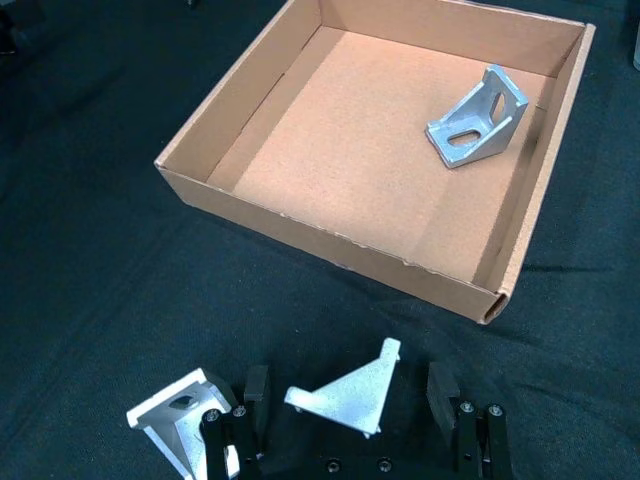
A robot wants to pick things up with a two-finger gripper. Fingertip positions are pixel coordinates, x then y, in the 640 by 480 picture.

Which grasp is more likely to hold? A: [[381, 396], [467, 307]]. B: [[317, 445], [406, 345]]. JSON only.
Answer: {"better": "B", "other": "finger_hits_object"}

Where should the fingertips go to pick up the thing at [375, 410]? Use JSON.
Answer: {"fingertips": [[268, 398], [422, 362]]}

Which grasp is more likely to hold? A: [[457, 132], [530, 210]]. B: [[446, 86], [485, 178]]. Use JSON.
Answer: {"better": "B", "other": "blocked"}

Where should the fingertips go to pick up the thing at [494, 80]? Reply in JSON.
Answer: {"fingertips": [[463, 79], [502, 180]]}

